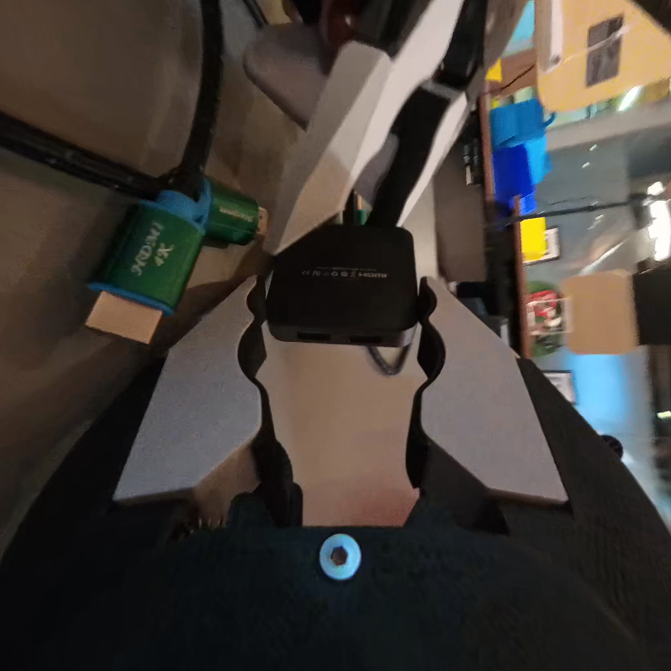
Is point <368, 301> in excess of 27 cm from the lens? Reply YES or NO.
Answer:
NO
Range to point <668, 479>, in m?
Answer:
Measured from the camera, point <668, 479> is 3.189 m away.
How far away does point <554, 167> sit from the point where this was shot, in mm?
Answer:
Point <554, 167> sits 3444 mm from the camera.
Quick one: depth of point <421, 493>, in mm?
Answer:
The z-distance from the camera to point <421, 493> is 80 mm.
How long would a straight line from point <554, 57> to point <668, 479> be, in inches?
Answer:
The Euclidean distance from point <554, 57> to point <668, 479> measures 164.2 in.
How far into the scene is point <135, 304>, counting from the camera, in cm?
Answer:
Point <135, 304> appears at a camera distance of 8.8 cm.
